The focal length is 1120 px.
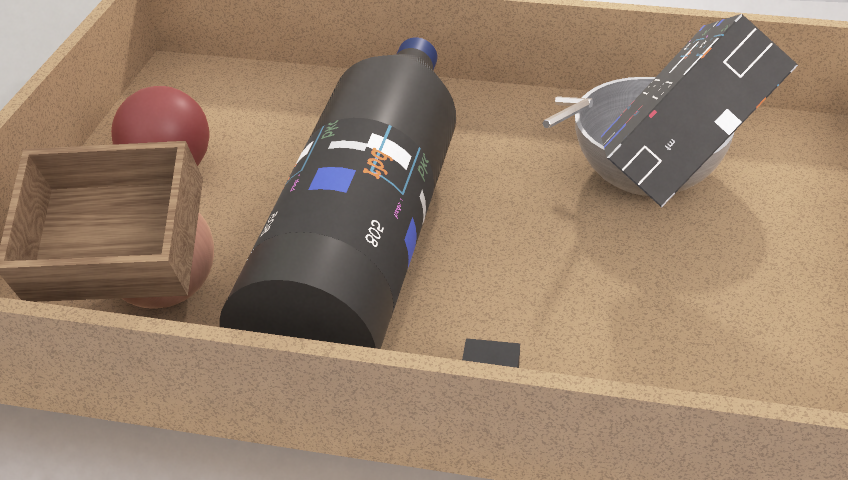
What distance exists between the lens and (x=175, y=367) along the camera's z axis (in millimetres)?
588

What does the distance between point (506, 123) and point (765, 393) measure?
1.006ft

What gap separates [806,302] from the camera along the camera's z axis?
68.8cm

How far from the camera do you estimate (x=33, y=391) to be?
626mm

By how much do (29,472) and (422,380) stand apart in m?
0.222

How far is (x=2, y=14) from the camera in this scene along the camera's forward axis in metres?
1.004

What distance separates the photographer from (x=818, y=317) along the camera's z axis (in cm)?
67.8

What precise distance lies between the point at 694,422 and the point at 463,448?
0.120 metres

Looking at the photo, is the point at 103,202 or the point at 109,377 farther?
the point at 103,202

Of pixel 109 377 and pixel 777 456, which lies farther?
pixel 109 377

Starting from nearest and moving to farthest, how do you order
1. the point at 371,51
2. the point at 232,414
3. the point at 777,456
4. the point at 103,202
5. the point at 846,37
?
the point at 777,456 → the point at 232,414 → the point at 103,202 → the point at 846,37 → the point at 371,51

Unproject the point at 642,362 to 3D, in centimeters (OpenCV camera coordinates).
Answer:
(12.7, 7.1, 65.1)

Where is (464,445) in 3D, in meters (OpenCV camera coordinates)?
(0.021, 0.106, 0.579)

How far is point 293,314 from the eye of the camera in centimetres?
59.4

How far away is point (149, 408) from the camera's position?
0.614m

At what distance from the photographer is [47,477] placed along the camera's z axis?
0.598 meters

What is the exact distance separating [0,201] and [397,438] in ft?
1.075
